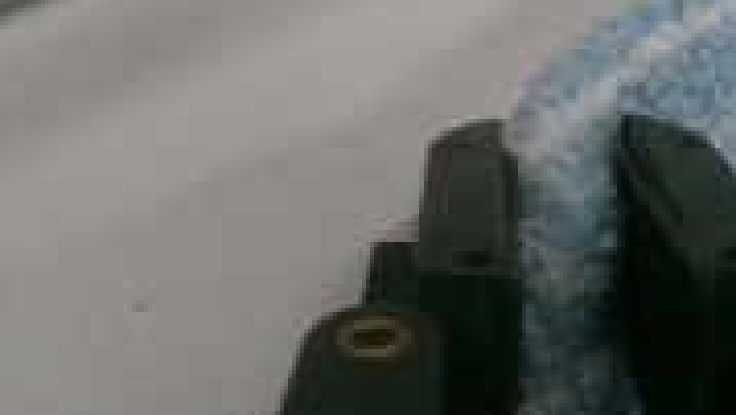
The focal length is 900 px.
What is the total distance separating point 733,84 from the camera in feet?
0.306

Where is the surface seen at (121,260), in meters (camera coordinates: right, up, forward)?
(-0.028, -0.006, 0.107)

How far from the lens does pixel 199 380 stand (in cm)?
10.4

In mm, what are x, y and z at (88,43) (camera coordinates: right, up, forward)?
(-35, 21, 115)

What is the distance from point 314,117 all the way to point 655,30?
4.5 cm

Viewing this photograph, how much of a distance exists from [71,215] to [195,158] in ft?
0.051

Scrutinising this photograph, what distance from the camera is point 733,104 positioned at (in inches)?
3.68

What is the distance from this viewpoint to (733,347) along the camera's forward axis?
0.068 metres

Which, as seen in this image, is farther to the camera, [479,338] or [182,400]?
[182,400]

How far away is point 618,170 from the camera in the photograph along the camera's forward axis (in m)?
0.087

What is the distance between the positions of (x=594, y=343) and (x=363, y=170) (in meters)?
0.040

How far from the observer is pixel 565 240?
89 millimetres

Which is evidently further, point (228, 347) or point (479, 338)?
point (228, 347)

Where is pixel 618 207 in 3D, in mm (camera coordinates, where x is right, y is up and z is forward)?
(25, 0, 87)

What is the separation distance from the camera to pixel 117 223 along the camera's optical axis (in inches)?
4.27

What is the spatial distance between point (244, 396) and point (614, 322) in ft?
0.140

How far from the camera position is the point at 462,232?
0.076 m

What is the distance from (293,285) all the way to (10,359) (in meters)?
0.031

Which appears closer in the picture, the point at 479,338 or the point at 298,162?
the point at 479,338

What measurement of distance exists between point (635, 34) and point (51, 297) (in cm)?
7.1

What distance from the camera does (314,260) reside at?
11.1 cm
